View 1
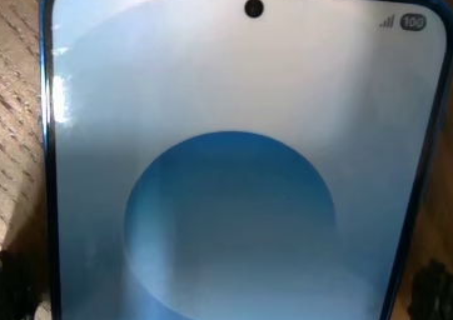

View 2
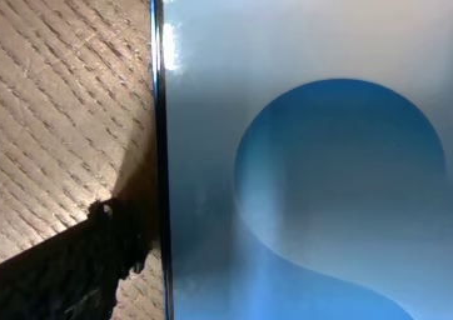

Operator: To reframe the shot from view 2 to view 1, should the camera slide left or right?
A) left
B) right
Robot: B) right
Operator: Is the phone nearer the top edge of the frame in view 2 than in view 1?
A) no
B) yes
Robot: B) yes
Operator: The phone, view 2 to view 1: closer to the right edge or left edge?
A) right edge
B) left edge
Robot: B) left edge
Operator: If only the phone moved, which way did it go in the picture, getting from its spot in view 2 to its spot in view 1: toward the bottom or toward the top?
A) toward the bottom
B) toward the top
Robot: A) toward the bottom
